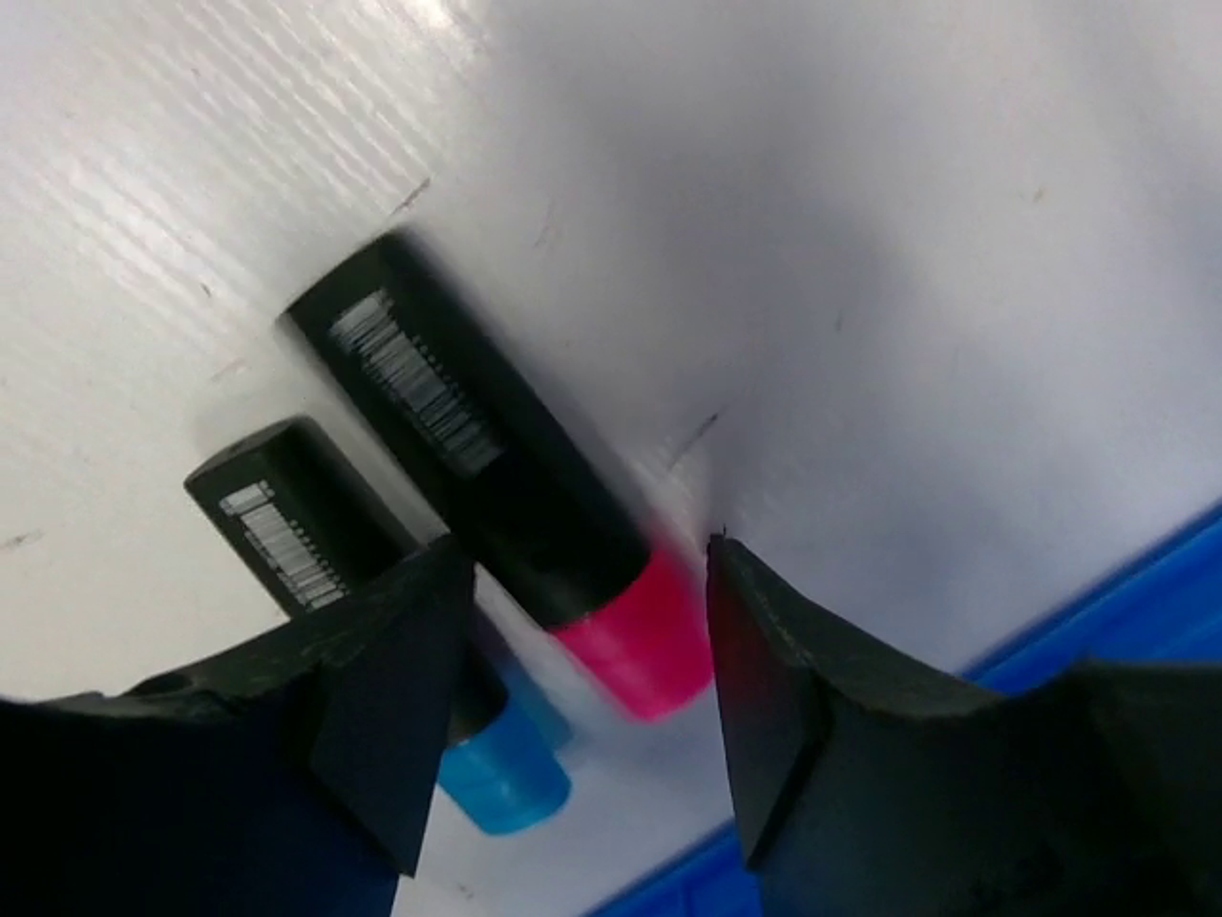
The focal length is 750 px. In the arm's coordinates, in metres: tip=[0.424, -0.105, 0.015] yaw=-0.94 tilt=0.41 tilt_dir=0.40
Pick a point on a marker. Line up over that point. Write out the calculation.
Marker: pixel (384, 323)
Spot straight below the gripper: (580, 549)
Error right in the picture: about -0.030 m
Error up in the picture: about 0.048 m
Picture right, in the arm's axes = (cos(yaw), sin(yaw)) = (cos(-0.94), sin(-0.94)) = (0.590, -0.808)
Picture up, in the arm's axes = (-sin(yaw), cos(yaw)) = (0.808, 0.590)
Move = error right * picture right + error up * picture up = -0.030 * (0.590, -0.808) + 0.048 * (0.808, 0.590) = (0.021, 0.053) m
Goal = tip + move = (0.424, -0.105) + (0.021, 0.053) = (0.445, -0.052) m
Distance to move = sqrt(0.021^2 + 0.053^2) = 0.057 m
Already lined up (within 0.02 m)? 0.057 >= 0.02, so no
